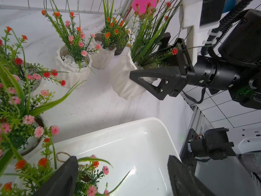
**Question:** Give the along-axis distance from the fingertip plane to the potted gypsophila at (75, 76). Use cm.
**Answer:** ~21 cm

